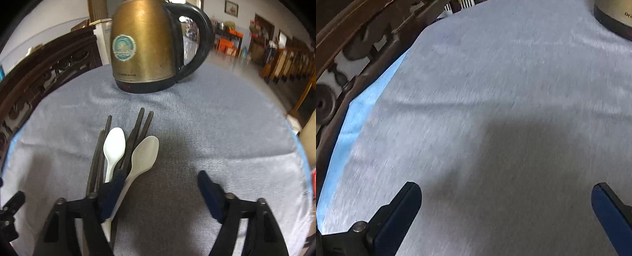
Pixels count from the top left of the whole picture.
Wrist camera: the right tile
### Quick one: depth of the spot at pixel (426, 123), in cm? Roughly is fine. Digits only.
22

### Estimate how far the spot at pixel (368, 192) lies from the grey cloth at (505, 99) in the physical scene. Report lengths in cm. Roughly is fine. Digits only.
18

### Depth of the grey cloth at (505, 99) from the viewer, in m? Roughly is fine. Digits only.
0.21

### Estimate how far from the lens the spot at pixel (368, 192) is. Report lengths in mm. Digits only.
191

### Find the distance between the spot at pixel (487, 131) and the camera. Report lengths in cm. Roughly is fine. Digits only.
20

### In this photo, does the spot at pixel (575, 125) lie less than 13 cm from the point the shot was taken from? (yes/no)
No.

